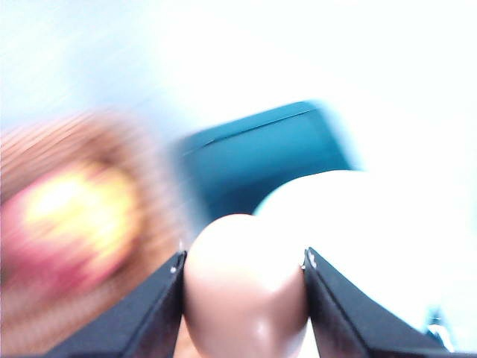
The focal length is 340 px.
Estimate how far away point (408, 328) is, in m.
0.077
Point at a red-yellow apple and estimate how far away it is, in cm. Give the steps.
Position in the image: (71, 225)
Endpoints: (59, 168), (81, 289)
Span in pixels = √((81 - 59)² + (289 - 168)²) = 123 px
Real span ≈ 7.7 cm
Distance = focal length × real span / span in pixels = 340 × 7.7 / 123 = 21.3 cm
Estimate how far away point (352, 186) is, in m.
0.271
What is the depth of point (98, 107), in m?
0.306
